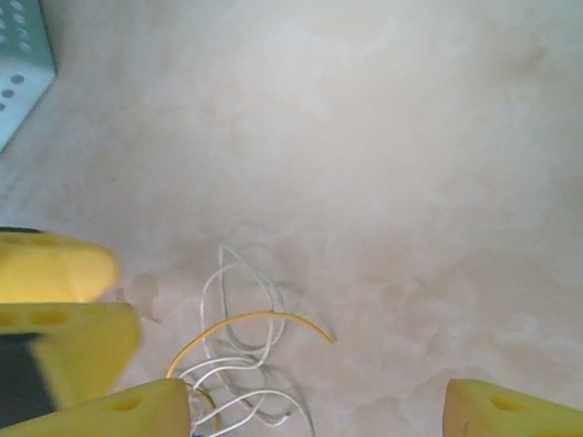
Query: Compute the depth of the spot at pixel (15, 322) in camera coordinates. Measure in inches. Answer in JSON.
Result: {"answer_in": 5.6}
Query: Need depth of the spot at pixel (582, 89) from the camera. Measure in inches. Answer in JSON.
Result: {"answer_in": 5.8}
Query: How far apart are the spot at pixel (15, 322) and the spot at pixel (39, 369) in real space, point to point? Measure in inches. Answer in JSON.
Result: {"answer_in": 0.7}
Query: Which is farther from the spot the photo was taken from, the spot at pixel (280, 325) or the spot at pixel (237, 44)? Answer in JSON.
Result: {"answer": "spot at pixel (237, 44)"}
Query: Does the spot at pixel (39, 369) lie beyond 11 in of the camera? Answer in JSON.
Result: {"answer": false}
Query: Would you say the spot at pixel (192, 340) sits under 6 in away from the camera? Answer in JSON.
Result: {"answer": false}
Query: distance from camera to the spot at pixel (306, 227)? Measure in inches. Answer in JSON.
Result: {"answer_in": 8.2}
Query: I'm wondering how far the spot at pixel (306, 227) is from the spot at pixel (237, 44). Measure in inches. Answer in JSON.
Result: {"answer_in": 4.1}
